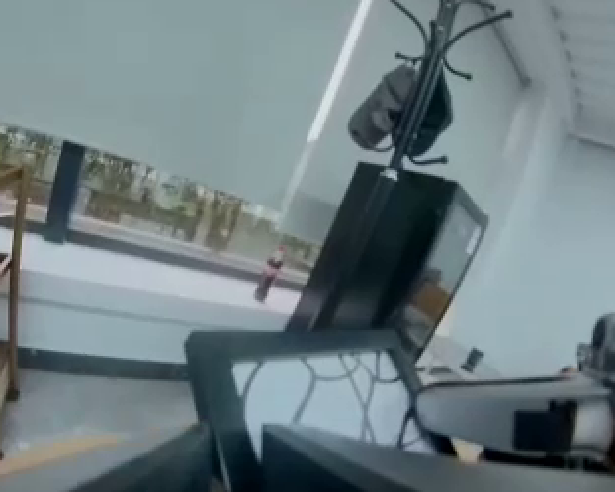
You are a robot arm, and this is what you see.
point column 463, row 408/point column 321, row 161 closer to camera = point column 463, row 408
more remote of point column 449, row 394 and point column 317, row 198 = point column 317, row 198
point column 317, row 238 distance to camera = 138.5 cm
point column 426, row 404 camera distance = 15.8 cm
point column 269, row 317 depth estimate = 112.6 cm
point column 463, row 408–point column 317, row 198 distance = 120.1 cm
